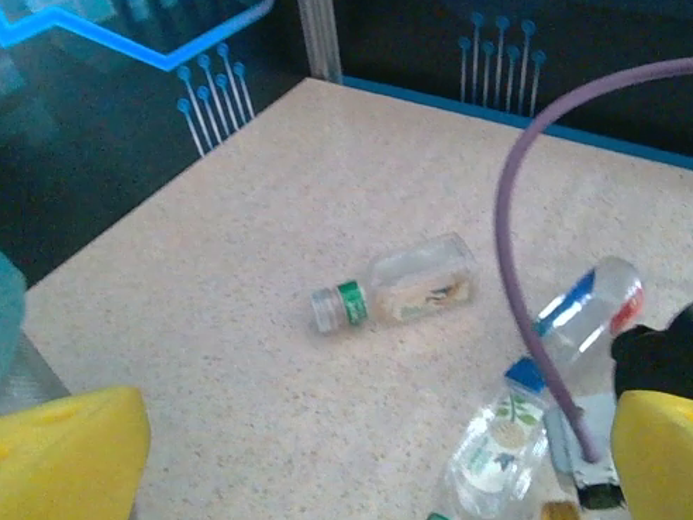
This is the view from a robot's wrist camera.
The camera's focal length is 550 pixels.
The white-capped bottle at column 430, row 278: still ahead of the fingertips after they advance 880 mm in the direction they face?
no

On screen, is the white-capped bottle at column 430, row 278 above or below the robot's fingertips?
above

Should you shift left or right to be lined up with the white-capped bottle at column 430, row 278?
right

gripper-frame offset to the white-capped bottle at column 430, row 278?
right by 50 mm, down by 215 mm and forward by 371 mm

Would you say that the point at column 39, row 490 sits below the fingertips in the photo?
yes

